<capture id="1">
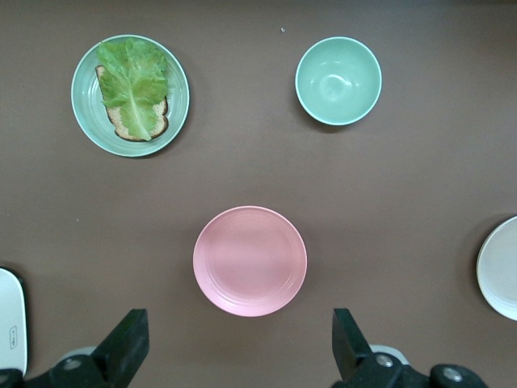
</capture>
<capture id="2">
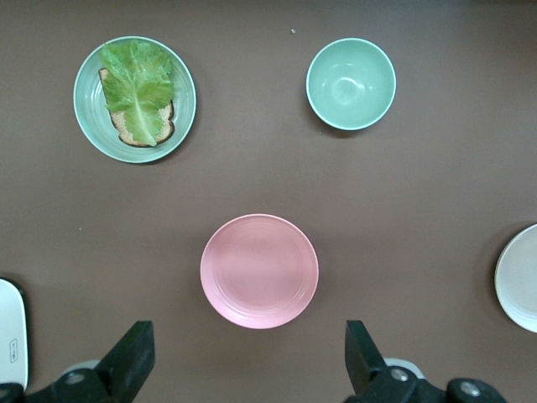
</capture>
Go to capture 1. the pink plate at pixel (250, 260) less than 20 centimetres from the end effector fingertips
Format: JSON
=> {"estimate": false}
